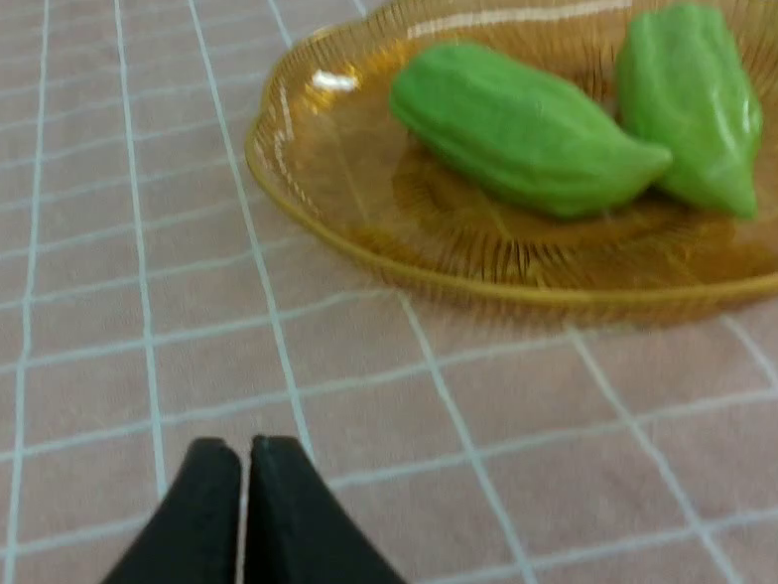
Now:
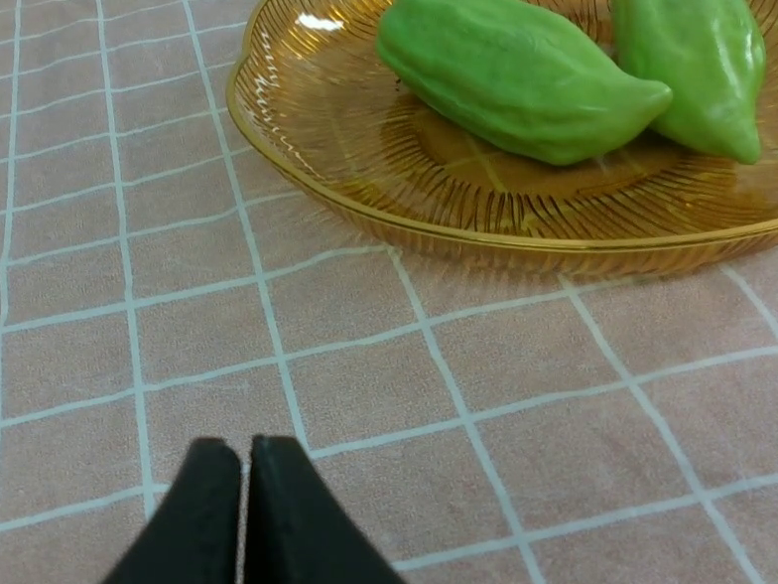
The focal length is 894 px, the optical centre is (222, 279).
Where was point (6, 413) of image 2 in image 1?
[27, 442]
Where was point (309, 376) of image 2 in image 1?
[320, 411]
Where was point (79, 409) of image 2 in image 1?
[99, 439]
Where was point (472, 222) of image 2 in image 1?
[480, 269]
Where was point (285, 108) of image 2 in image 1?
[300, 159]
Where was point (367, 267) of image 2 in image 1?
[378, 309]
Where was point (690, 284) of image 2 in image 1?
[688, 331]
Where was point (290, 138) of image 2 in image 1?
[304, 187]
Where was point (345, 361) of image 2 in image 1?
[356, 397]
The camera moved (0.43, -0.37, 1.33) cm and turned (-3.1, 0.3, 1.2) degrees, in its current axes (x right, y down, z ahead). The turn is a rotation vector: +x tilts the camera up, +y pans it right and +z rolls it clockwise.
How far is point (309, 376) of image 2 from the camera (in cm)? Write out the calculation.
Match in image 1: (320, 411)
Lens distortion: small
With the camera's turn undone = (320, 411) rotated by (3.1, -0.3, -1.2) degrees = (317, 360)
Parallax in y = 360 - 376 = -16 px
Pixels from centre = 360 - 279 = 81 px
Depth = (focal length * move down - pixels from centre * move ahead) / parallax = (894 * (-0.37) - 81 * 1.33) / (-16) = (-330.78 - 107.73) / (-16) = -438.51 / (-16) = 27.4 cm
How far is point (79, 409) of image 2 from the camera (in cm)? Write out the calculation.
Match in image 1: (99, 439)
Lens distortion: small
With the camera's turn undone = (99, 439) rotated by (3.1, -0.3, -1.2) degrees = (98, 392)
Parallax in x = 98 - 79 = 19 px
Pixels from centre = 98 - 222 = -124 px
Depth = (focal length * move right - pixels from centre * move ahead) / parallax = (894 * 0.43 - (-124) * 1.33) / 19 = (384.42 - (-164.92)) / 19 = 549.34 / 19 = 28.9 cm
